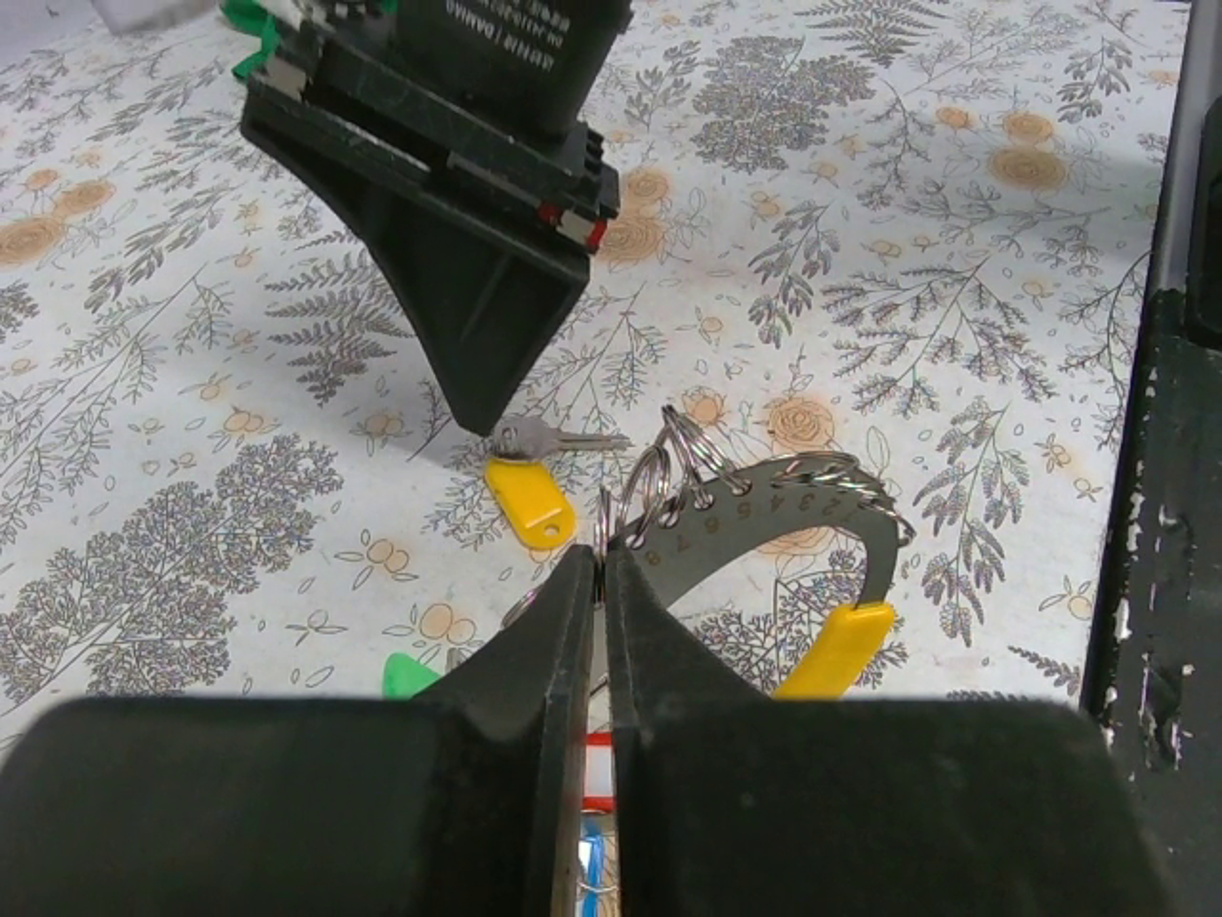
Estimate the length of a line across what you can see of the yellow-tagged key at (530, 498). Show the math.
Actual size ≈ 2.2 cm
Edge pixels: (504, 514), (555, 484)
Size in pixels = sqrt((555 - 504)^2 + (514 - 484)^2) = 59 px
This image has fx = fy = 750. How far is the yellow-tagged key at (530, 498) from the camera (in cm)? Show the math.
Distance = focal length * actual size / size in pixels = 750 * 2.2 / 59 = 28.0 cm
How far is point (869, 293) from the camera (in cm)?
33.6
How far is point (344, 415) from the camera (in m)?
0.306
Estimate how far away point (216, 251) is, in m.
0.372
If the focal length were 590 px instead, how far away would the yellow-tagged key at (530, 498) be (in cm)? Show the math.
Distance = focal length * actual size / size in pixels = 590 * 2.2 / 59 = 22.0 cm
